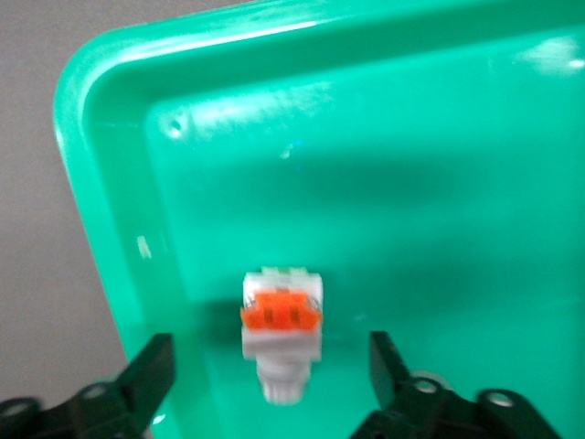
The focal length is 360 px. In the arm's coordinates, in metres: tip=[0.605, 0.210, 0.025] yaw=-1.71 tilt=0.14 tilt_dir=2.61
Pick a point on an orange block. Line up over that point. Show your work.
Orange block: pixel (282, 326)
Going straight down, the gripper lands at: (273, 357)
Offset right in the picture ≈ 0.005 m
Offset up in the picture ≈ 0.016 m
Picture right, in the arm's axes = (cos(yaw), sin(yaw)) = (cos(-1.71), sin(-1.71)) = (-0.139, -0.990)
Picture up, in the arm's axes = (-sin(yaw), cos(yaw)) = (0.990, -0.139)
Move = offset right × picture right + offset up × picture up = 0.005 × (-0.139, -0.990) + 0.016 × (0.990, -0.139) = (0.015, -0.007) m
New position = tip + move = (0.605, 0.210) + (0.015, -0.007) = (0.620, 0.203) m
Length of the move = √(0.015² + (-0.007)²) = 0.017 m
Lined up to begin with (within 0.02 m)? 0.017 < 0.02, so yes
